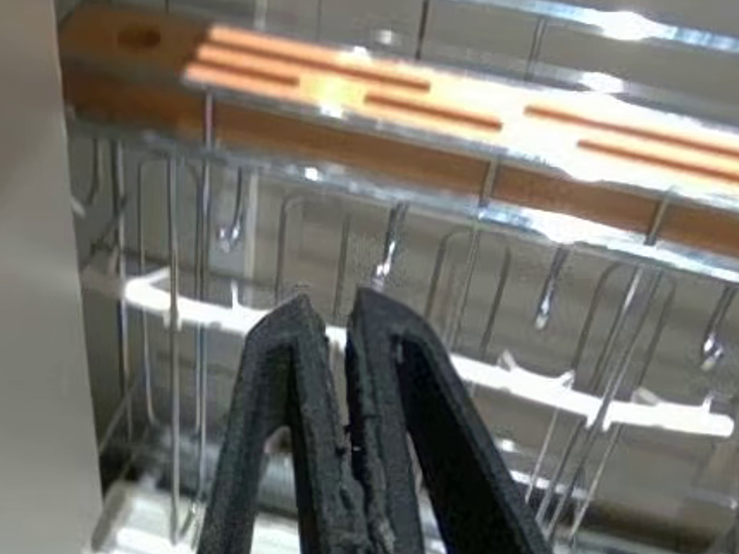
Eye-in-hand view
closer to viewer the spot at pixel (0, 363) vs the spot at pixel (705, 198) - The spot at pixel (0, 363)
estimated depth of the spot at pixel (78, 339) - 40.9 cm
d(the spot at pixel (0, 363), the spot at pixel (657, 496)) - 74.2 cm
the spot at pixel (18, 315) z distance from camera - 34.2 cm
